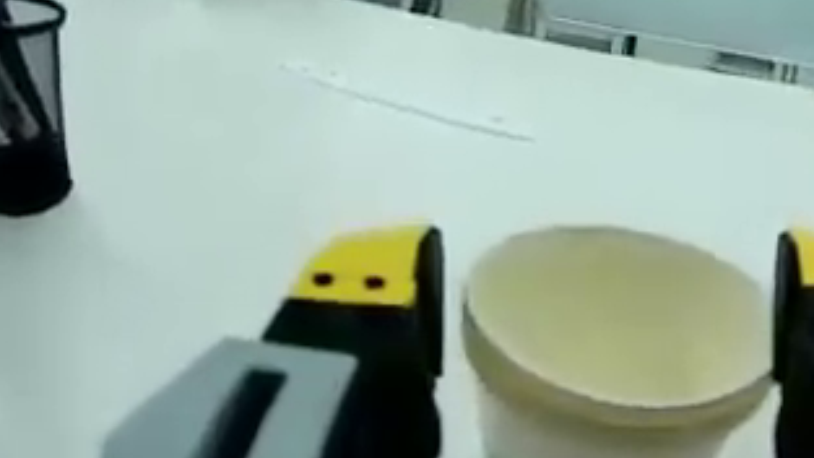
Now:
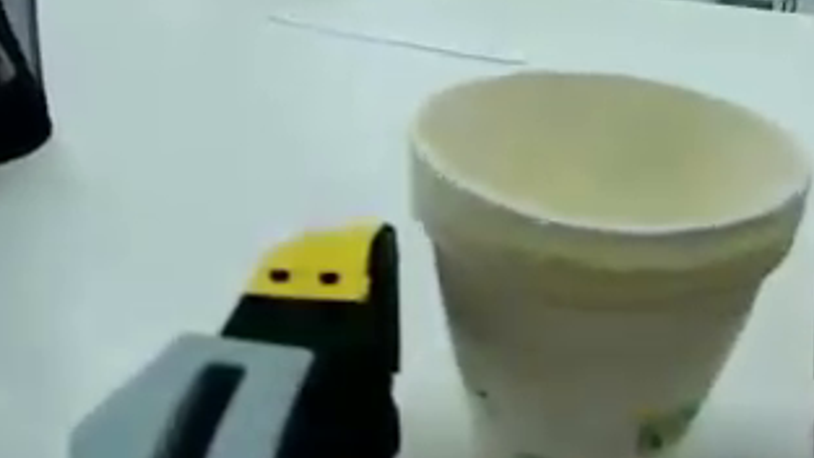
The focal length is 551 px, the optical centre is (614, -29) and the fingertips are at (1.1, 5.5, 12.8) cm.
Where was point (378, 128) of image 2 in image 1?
[384, 192]
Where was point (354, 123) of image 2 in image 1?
[359, 184]
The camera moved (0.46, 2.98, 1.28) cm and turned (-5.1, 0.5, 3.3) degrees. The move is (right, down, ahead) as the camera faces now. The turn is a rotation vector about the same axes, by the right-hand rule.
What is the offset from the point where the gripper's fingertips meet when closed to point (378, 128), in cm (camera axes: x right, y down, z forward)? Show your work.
In image 1: (384, 192)
Lens distortion: too large to triangulate
Depth ≈ 29.4 cm
Right of the camera ≈ -13.9 cm
Down from the camera ≈ 9.3 cm
Offset = (right, down, depth) − fingertips = (-13.9, 9.3, 29.4) − (1.1, 5.5, 12.8) = (-15.0, 3.8, 16.6) cm
Would the fingertips close on that exact spot? no
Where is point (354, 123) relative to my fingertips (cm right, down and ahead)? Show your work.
In image 1: (359, 184)
Lens distortion: too large to triangulate
Depth ≈ 29.6 cm
Right of the camera ≈ -15.6 cm
Down from the camera ≈ 9.2 cm
Offset = (right, down, depth) − fingertips = (-15.6, 9.2, 29.6) − (1.1, 5.5, 12.8) = (-16.7, 3.7, 16.8) cm
Would the fingertips close on that exact spot? no
